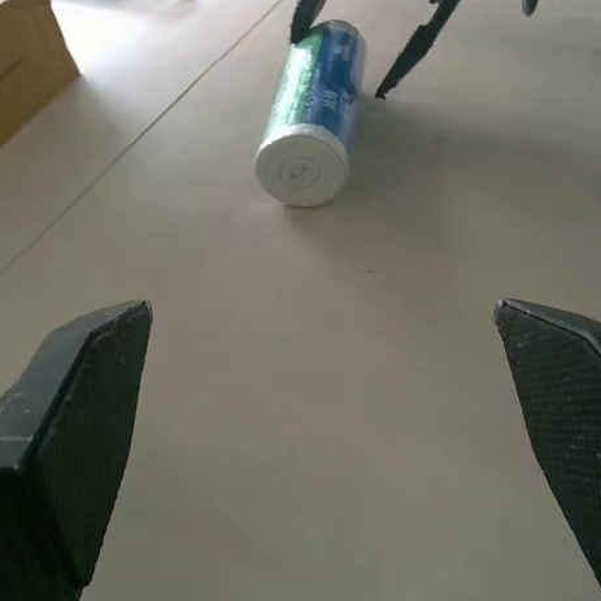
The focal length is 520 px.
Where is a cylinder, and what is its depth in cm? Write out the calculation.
Pixel: (301, 165)
Edge pixels: (273, 107), (353, 118)
Size in pixels = √((353 - 273)² + (118 - 107)²) = 81 px
Physical size ≈ 4.8 cm
Depth = focal length × physical size / size in pixels = 520 × 4.8 / 81 = 30.8 cm
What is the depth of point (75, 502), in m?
0.064
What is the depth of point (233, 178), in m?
0.337
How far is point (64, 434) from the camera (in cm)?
6.2
